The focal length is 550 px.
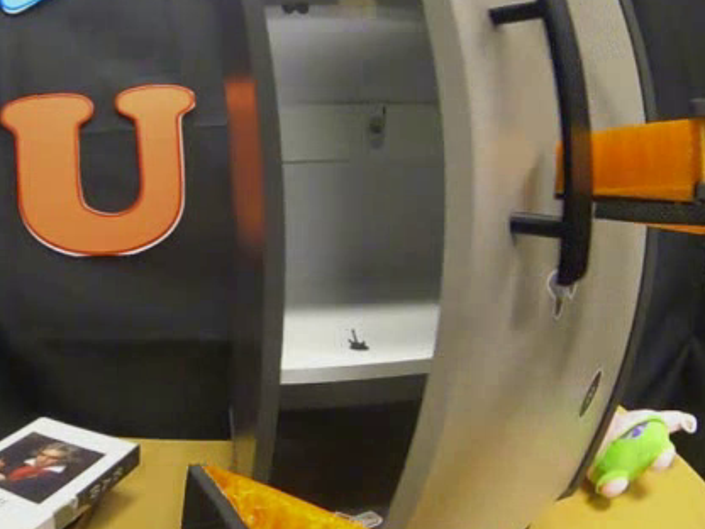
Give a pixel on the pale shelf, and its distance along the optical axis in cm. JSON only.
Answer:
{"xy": [346, 341], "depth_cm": 47.1}

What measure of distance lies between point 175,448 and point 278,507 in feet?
2.470

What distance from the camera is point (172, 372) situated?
0.827 meters

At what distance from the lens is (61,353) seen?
77.2 centimetres

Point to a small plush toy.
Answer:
(632, 448)

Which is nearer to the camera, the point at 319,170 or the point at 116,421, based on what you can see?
the point at 319,170

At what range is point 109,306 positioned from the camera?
776 mm

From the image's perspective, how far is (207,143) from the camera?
30.50 inches

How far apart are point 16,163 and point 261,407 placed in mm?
609

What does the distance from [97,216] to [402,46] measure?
0.525 metres

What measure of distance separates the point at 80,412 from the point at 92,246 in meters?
0.335

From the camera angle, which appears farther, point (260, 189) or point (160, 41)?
point (160, 41)

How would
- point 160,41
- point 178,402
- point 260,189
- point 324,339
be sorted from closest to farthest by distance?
1. point 260,189
2. point 324,339
3. point 160,41
4. point 178,402

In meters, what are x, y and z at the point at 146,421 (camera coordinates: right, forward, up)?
(-0.326, 0.838, -0.306)

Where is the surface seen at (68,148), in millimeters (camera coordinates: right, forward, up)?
(-415, 713, 203)

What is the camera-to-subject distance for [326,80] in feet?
2.038

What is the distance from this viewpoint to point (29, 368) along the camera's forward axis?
29.97 inches

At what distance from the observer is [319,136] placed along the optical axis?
0.630 meters

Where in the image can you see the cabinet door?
(473, 134)

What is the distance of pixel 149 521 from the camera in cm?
59.6

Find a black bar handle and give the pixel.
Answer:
(573, 119)
